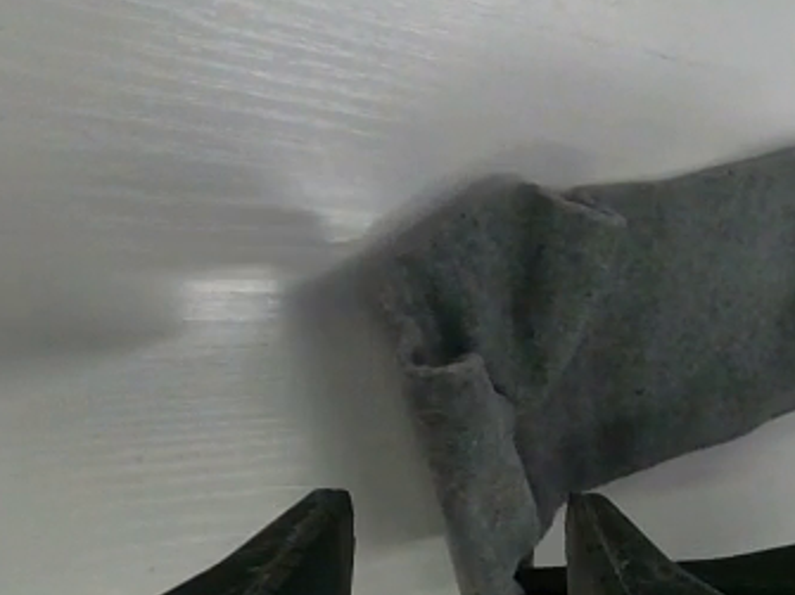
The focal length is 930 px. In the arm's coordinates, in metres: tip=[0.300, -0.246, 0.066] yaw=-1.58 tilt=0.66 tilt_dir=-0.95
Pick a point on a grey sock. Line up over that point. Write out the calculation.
Grey sock: pixel (599, 333)
Where the gripper would land: (320, 372)
Offset right in the image ≈ 0.069 m
Offset up in the image ≈ -0.007 m (measured parallel to the ground, though from here the point appears above the landing spot)
Image right, in the arm's axes = (cos(yaw), sin(yaw)) = (cos(-1.58), sin(-1.58)) = (-0.009, -1.000)
Image up, in the arm's axes = (-sin(yaw), cos(yaw)) = (1.000, -0.009)
Move = offset right · image right + offset up · image up = 0.069 · (-0.009, -1.000) + (-0.007) · (1.000, -0.009) = (-0.008, -0.069) m
Target = tip + move = (0.300, -0.246) + (-0.008, -0.069) = (0.292, -0.315) m
Distance to move = √((-0.008)² + (-0.069)²) = 0.069 m
Lined up before moving (within 0.02 m)? 0.069 ≥ 0.02, so no
